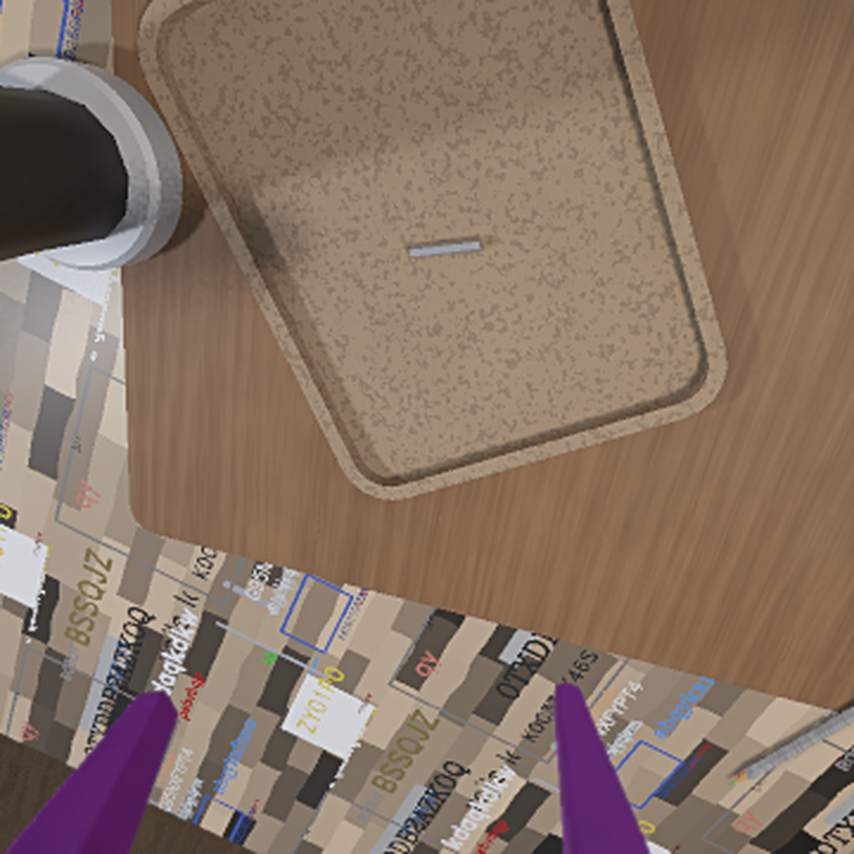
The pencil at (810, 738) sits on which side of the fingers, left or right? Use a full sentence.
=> The pencil at (810, 738) is positioned to the gripper's right.
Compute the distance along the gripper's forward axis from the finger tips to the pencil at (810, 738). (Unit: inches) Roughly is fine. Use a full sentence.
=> Counting only the direction the gripper points, the pencil at (810, 738) is ahead of the jaw tips by 5 inches.
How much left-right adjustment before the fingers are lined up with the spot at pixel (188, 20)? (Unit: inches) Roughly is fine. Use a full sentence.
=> The horizontal offset in the image from the tool tip to the spot at pixel (188, 20) is 4 inches to the left.
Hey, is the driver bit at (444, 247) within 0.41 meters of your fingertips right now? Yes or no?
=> Yes.
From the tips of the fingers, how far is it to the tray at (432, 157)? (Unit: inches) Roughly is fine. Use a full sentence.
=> The tray at (432, 157) is located 9 inches from the end effector's fingertips.
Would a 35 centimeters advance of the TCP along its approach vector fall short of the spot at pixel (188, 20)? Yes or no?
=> No.
